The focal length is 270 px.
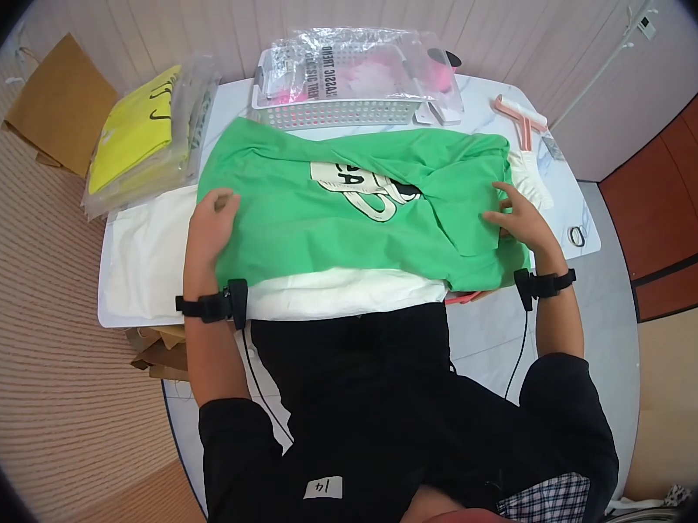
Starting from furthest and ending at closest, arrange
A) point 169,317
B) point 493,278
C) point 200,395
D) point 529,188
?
point 529,188 → point 493,278 → point 169,317 → point 200,395

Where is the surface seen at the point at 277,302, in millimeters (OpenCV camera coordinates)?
(-103, 58, 375)

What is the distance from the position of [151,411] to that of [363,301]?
1115 millimetres

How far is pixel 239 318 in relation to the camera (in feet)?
1.14

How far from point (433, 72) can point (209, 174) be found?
522 millimetres

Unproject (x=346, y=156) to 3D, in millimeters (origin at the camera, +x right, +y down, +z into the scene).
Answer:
(-5, -181, 442)

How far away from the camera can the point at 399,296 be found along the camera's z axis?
39.5 cm

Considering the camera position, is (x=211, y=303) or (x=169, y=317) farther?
(x=169, y=317)

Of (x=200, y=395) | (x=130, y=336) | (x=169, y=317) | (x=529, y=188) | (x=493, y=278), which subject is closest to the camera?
(x=200, y=395)

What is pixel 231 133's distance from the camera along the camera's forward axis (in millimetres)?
466

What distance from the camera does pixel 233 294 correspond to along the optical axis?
346 millimetres

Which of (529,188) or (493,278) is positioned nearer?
(493,278)

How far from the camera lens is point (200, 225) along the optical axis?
317 millimetres

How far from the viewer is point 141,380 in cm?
79.5

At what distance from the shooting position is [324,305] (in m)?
0.38

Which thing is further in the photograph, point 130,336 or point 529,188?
point 130,336

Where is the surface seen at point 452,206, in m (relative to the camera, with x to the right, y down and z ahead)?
(0.180, -0.096, 0.438)

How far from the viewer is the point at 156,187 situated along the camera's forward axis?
39.7cm

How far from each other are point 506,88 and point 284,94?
0.68 m

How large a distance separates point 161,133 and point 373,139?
397mm

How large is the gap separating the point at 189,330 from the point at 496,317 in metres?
1.24

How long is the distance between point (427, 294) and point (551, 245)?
0.702 ft

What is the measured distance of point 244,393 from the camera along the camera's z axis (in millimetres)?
324
